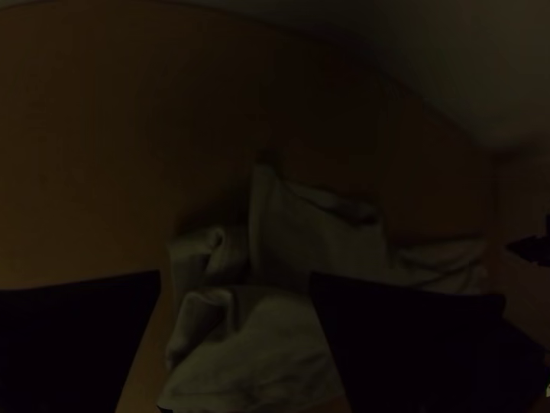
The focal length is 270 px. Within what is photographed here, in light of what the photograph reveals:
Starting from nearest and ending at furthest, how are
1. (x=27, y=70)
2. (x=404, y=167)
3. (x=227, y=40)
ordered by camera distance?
(x=27, y=70) < (x=227, y=40) < (x=404, y=167)

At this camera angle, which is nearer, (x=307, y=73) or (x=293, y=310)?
(x=293, y=310)

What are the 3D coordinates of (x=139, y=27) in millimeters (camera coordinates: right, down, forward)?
(-121, -174, 183)

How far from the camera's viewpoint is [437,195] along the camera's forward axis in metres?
0.373

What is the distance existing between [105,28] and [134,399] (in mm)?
340

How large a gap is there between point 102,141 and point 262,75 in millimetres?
161

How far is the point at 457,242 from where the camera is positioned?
398 millimetres

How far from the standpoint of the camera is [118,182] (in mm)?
171

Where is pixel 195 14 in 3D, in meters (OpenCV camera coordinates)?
(-0.073, -0.200, 0.211)

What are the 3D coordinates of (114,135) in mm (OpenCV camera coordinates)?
(-122, -56, 171)

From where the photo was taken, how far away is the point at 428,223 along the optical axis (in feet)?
1.156

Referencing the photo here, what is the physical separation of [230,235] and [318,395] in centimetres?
20.4

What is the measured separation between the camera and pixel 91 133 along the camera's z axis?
0.532 ft

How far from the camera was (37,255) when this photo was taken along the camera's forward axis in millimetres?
135

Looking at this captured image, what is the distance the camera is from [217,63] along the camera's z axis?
0.712 feet

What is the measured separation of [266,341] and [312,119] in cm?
21.0

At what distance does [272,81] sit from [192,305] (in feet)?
0.703

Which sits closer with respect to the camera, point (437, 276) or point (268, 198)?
point (268, 198)

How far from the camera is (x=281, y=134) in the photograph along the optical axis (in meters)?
0.240

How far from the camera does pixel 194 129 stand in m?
0.202

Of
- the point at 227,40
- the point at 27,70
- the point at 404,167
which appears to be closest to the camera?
the point at 27,70

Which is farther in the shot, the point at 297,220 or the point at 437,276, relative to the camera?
the point at 437,276

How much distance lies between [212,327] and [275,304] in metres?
0.047
